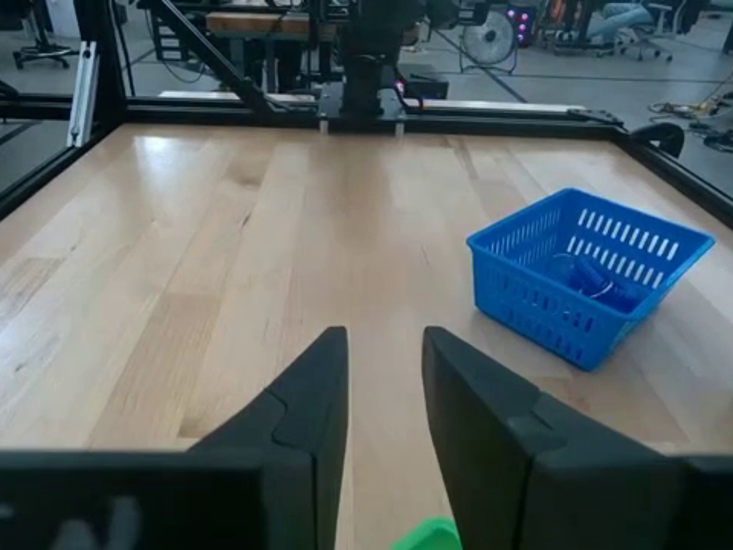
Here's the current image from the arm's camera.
Let me know the depth of the spot at column 271, row 370. Give it in meters. Use a full sentence.
The distance between the lens and the spot at column 271, row 370 is 0.311 metres.
Of the spot at column 339, row 211 and the spot at column 326, row 161, is the latter farther from the camera?
yes
Please report the distance between the lens and the spot at column 377, row 471. Give it in meters. Use a full sentence.
The photo places the spot at column 377, row 471 at a depth of 0.256 metres.
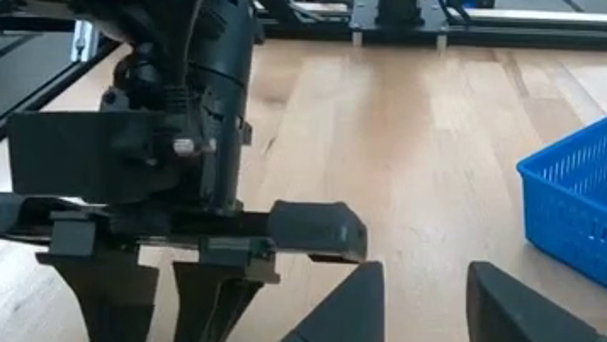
Let me know the depth of the spot at column 87, row 250. Give it in meters. Use a full sentence.
The distance between the lens and the spot at column 87, row 250 is 0.237 metres.
Of the spot at column 442, row 293 and the spot at column 312, row 153, is the latter farther from the camera?
yes
Please report the distance between the lens and the spot at column 313, row 106. Give it in meters. Use a full sentence.
The photo places the spot at column 313, row 106 at a depth of 0.573 metres.
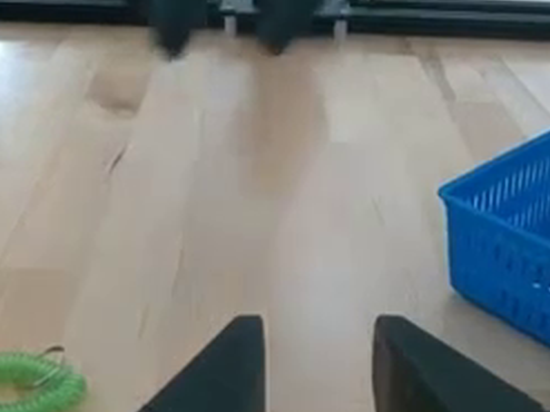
Let me know the depth of the spot at column 214, row 261. Give it in meters. Use a full sentence.
The distance between the lens and the spot at column 214, row 261 is 0.392 metres.
Of the spot at column 27, row 401 and the spot at column 246, row 386, is the latter farther from the camera?
no
Please report the distance between the lens and the spot at column 128, row 292. Give it in meters. Use a full sentence.
The photo places the spot at column 128, row 292 at a depth of 0.363 metres.
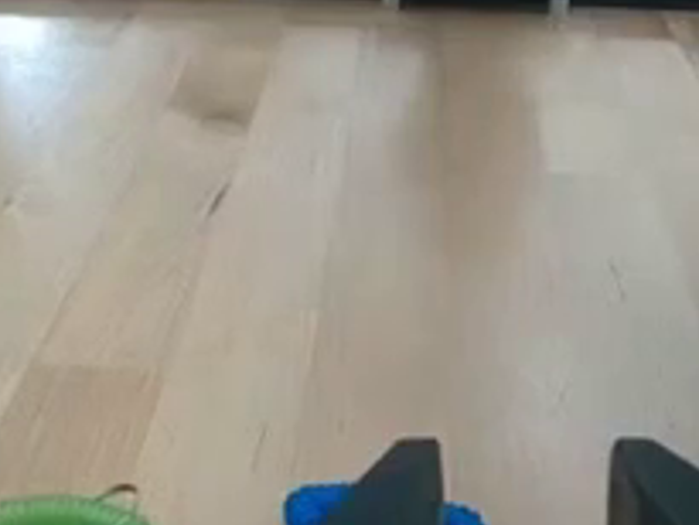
Let me know the depth of the spot at column 380, row 103. Give it in meters. Use a full sentence.
The distance between the lens and the spot at column 380, row 103 is 0.602 metres.
Of the spot at column 127, row 86 and the spot at column 489, row 172, is the latter farther from the camera?
no
Please report the distance between the lens and the spot at column 318, row 1. Give it in meters. Use a full sentence.
The photo places the spot at column 318, row 1 at a depth of 0.765 metres.
